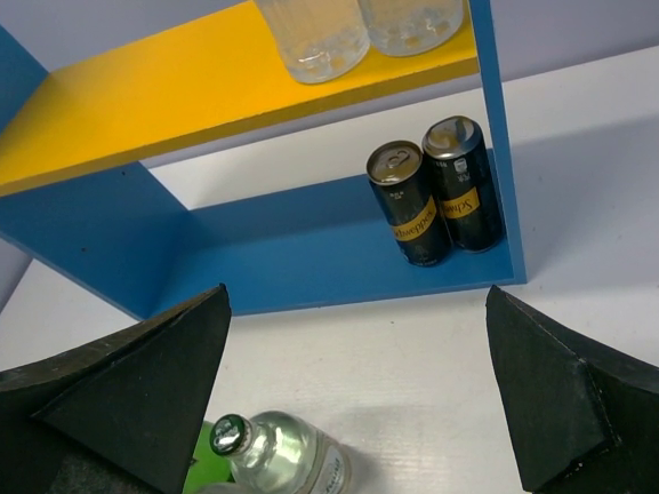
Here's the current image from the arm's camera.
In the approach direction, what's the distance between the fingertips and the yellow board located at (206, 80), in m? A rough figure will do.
0.26 meters
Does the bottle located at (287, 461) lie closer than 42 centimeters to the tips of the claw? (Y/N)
Y
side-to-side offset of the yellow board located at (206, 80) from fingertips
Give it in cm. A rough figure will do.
left: 13 centimeters
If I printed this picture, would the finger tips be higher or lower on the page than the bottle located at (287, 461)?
higher
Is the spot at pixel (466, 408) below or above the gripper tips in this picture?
below
